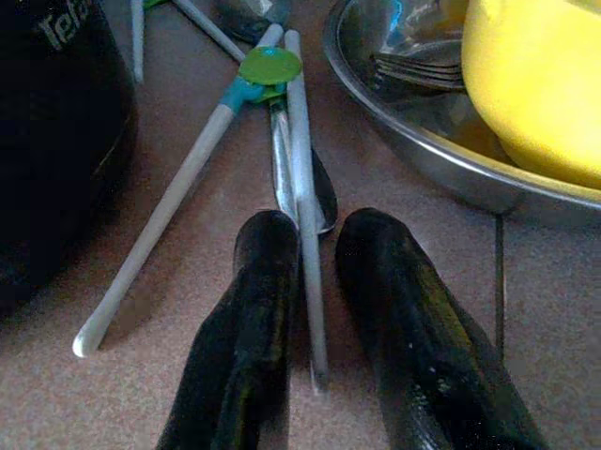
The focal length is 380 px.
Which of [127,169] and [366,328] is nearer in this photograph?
[366,328]

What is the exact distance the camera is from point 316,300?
99 millimetres

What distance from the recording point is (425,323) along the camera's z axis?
0.062m

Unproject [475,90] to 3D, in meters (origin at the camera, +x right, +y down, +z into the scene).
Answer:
(0.049, -0.038, 0.107)

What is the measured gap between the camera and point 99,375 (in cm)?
9.2

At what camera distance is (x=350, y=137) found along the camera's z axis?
13.5 cm

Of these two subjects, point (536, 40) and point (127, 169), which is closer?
point (536, 40)

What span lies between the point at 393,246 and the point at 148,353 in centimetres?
6.6

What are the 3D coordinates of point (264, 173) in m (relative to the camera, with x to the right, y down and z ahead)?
(-0.013, -0.018, 0.131)

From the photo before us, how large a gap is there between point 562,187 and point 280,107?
0.093m

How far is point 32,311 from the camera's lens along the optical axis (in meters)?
0.103

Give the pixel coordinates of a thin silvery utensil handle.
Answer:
(302, 187)

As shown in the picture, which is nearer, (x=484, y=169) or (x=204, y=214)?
(x=484, y=169)

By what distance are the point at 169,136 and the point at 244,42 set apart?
7.0 centimetres

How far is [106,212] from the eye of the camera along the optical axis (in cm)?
12.0

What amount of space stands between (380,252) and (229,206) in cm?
5.7

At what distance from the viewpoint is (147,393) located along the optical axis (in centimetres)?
8.9

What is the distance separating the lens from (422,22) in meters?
0.146
